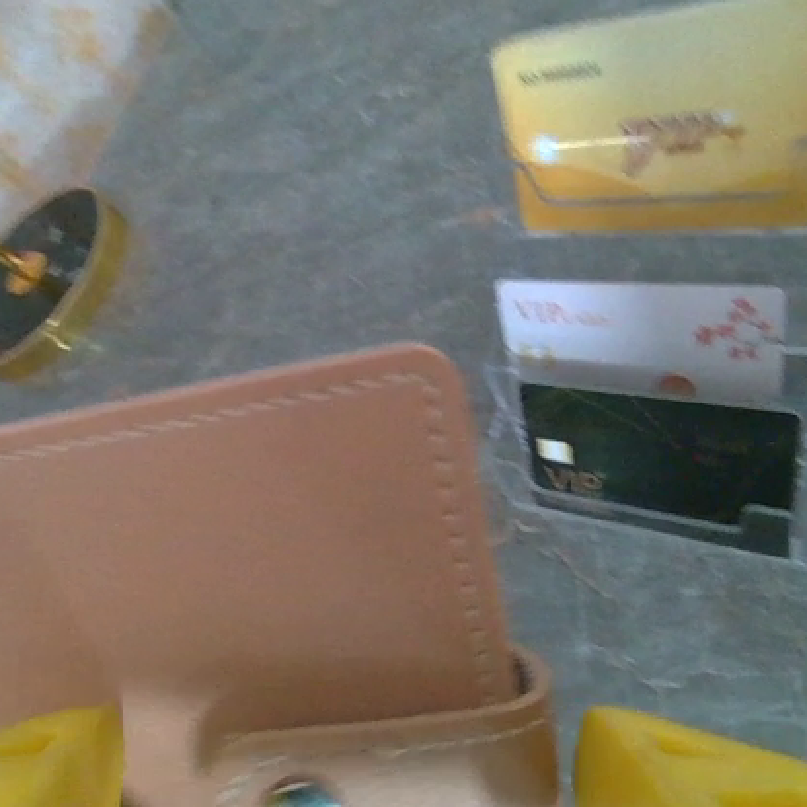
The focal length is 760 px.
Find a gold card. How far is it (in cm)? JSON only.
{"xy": [685, 117], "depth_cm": 20.8}
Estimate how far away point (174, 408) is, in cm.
8.6
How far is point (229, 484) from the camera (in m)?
0.086
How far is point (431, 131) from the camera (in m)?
0.411
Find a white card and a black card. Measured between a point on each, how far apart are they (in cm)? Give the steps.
White card: pixel (706, 342), depth ≈ 22.0 cm
Black card: pixel (650, 453), depth ≈ 24.1 cm
Difference in the image plane ≈ 3.3 cm
Depth difference = 24.1 - 22.0 = 2.1 cm
Straight-line distance = √(difference in the image plane² + depth difference²) = √(3.3² + 2.1²) = 3.9 cm
